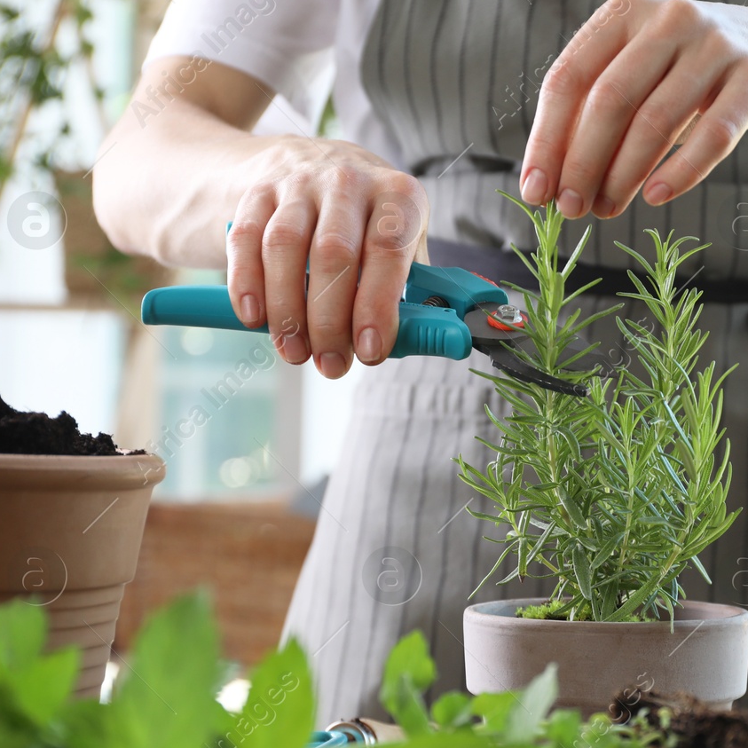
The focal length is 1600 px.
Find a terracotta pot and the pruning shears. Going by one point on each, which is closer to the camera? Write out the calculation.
Terracotta pot: pixel (610, 654), depth: about 66.5 cm
Pruning shears: pixel (422, 323), depth: about 75.8 cm
Compare the depths: 66.5 < 75.8
Closer: terracotta pot
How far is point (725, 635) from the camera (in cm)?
67.3
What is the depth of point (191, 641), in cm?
44.6
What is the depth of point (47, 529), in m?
0.735
